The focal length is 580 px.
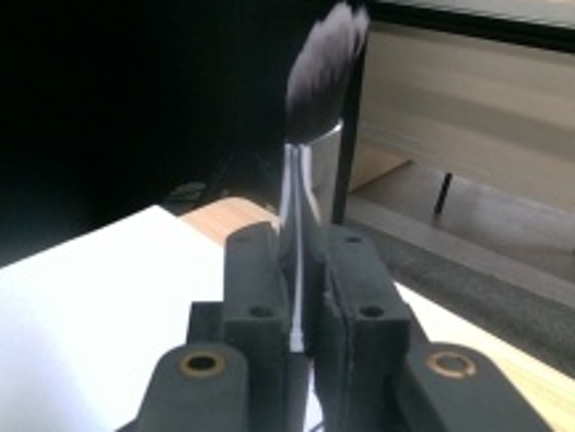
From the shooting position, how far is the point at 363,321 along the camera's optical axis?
0.075 m

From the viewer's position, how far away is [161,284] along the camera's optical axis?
0.478m

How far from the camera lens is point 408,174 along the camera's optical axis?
2129 mm

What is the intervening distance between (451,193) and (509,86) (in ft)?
2.150

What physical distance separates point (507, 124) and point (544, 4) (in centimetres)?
29.3

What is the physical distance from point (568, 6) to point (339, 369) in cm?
131.3

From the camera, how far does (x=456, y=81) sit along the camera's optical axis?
1.460 metres

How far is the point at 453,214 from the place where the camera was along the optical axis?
1883 millimetres

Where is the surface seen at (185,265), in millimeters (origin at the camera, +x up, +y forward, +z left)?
(-43, 500, 90)

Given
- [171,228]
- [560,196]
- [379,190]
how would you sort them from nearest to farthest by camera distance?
[171,228], [560,196], [379,190]

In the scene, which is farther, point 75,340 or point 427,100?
point 427,100

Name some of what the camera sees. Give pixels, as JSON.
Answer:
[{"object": "brush", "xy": [323, 68]}]

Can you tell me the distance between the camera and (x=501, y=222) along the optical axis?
1.834 metres

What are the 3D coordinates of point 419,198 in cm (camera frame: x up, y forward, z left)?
(5.6, 197.8, -43.7)

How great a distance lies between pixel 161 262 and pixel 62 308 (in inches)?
3.65

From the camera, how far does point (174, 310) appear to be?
1.469 feet

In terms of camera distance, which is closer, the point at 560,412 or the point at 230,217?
the point at 560,412

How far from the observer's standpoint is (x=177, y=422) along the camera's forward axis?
5.9 cm
